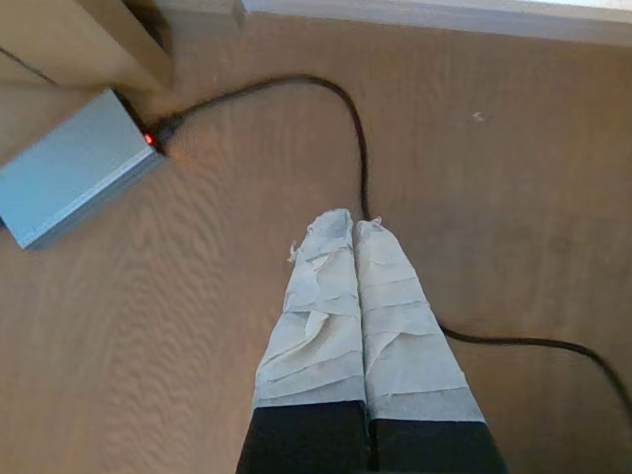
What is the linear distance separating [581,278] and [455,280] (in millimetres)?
162

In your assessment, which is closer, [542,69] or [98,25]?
[98,25]

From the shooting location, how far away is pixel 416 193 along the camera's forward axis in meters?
0.702

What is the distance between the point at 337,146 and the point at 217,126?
168mm

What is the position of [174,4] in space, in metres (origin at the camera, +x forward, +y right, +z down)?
(0.672, -0.183, -0.300)

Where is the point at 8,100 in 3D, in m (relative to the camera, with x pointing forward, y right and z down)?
(0.733, -0.442, -0.195)

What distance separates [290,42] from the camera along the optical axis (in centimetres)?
72.3

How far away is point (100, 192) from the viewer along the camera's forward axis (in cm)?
66.8

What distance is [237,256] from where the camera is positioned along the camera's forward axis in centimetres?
70.5

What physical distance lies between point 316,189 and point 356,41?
209 millimetres

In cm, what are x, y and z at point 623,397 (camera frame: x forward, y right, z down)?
(67.4, 39.5, 20.7)

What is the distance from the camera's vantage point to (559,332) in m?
0.683

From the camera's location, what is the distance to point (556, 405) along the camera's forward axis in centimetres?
67.6

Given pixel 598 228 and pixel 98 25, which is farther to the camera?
pixel 598 228

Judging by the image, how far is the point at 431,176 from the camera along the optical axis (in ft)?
2.307

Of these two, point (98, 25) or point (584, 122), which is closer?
point (98, 25)

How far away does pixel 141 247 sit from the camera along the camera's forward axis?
0.711 meters

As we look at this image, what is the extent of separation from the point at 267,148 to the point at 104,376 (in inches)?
15.20

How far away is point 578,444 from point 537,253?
0.250m

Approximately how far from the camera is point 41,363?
707 millimetres

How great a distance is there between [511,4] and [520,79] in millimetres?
99
